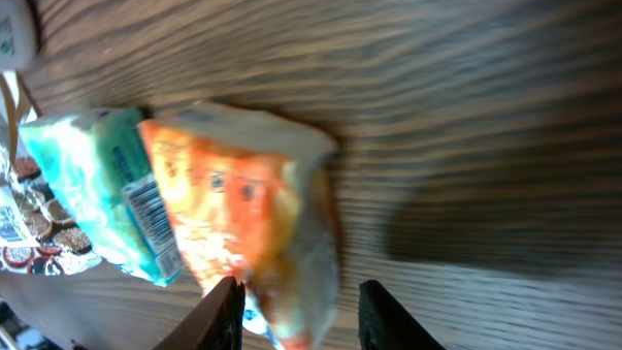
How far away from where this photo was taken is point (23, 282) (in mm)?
482

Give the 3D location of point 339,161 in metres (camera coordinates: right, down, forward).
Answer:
(0.008, -0.004, 0.096)

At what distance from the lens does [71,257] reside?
20.3cm

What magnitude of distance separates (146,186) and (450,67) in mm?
117

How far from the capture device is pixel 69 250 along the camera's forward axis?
201mm

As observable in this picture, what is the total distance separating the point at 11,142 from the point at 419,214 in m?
0.217

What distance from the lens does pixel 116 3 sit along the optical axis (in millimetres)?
114

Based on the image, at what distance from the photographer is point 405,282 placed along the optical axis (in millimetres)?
105

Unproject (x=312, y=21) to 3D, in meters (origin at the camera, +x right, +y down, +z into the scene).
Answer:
(0.000, -0.038, 0.081)

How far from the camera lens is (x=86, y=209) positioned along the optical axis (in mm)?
127

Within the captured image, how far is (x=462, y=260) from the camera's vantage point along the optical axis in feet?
0.297

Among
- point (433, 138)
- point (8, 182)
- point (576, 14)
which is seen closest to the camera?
point (576, 14)

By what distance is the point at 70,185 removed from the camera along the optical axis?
12.5 centimetres

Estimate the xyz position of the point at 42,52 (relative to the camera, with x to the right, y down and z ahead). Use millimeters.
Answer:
(-126, -58, 154)

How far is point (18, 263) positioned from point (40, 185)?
0.058 meters

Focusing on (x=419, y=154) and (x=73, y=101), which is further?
(x=73, y=101)

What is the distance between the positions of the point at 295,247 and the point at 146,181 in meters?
0.079

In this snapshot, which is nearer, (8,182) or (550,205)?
(550,205)

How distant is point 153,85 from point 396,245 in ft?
0.338

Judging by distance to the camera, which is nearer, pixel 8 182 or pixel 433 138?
pixel 433 138

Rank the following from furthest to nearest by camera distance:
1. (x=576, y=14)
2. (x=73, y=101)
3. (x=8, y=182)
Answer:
(x=8, y=182) > (x=73, y=101) > (x=576, y=14)

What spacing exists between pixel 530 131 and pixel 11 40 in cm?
18.8

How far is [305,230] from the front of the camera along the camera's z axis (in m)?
0.087
